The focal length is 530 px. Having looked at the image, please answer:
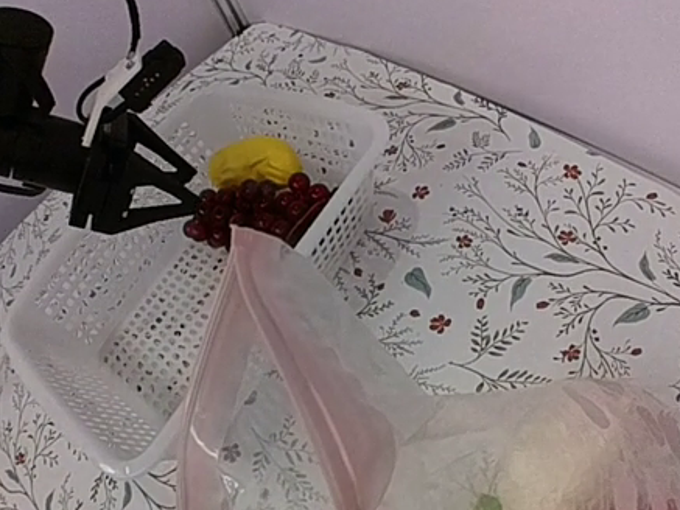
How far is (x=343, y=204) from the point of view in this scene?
38.6 cm

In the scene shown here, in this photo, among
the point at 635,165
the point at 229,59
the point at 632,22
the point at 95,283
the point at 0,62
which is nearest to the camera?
the point at 0,62

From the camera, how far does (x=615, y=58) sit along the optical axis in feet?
1.284

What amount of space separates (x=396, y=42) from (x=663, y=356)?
0.467 m

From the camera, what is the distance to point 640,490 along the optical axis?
0.797ft

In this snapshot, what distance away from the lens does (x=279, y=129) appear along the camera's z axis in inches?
20.08

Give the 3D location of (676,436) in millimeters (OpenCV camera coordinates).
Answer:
(223, 119, 289)

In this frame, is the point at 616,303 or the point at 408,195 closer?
the point at 616,303

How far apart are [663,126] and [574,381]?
0.788ft

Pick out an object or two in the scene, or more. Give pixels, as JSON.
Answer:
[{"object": "pinkish zipper", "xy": [311, 347]}]

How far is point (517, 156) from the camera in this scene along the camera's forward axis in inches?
19.29

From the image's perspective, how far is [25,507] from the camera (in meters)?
0.435

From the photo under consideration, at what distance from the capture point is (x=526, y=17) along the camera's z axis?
1.428ft

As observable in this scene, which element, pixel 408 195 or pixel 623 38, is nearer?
pixel 623 38

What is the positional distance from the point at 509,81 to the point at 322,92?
237mm

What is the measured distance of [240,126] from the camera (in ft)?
1.784

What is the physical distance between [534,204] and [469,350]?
151 mm

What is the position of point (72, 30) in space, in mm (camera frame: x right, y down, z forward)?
(-411, -347, 697)
